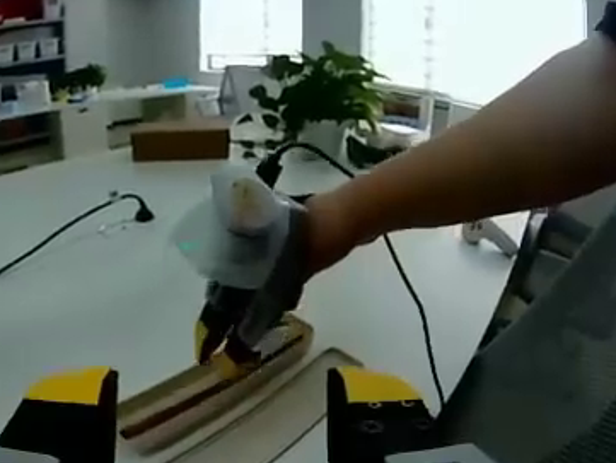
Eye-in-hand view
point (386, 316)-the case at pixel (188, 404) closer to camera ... The case at pixel (188, 404)
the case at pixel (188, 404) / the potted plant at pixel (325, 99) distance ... 99.3 cm
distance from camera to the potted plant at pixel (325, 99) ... 109.4 cm
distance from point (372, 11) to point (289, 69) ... 235.9 cm
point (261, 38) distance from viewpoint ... 385.6 cm
